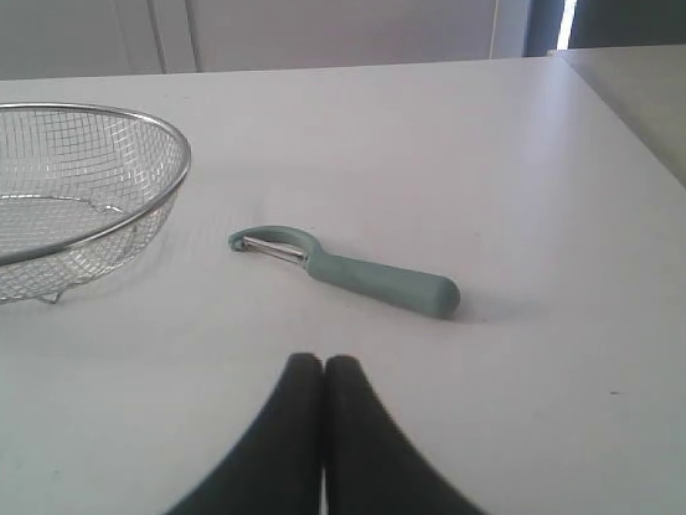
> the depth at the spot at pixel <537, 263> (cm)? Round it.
41
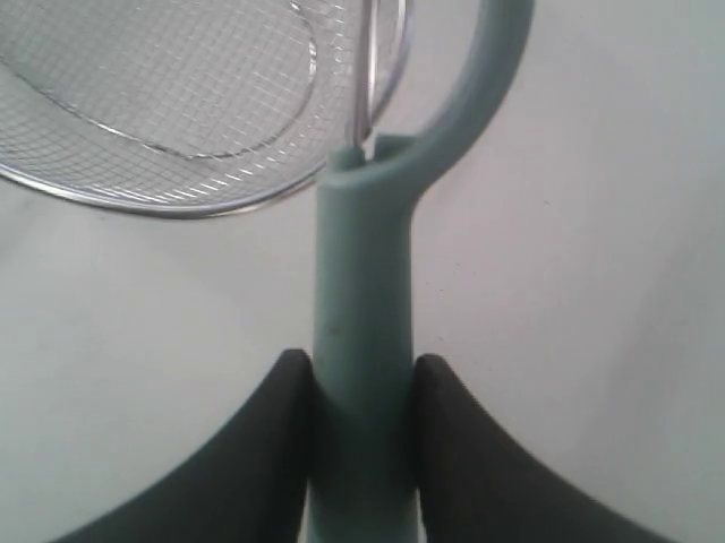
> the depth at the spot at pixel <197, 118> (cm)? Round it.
30
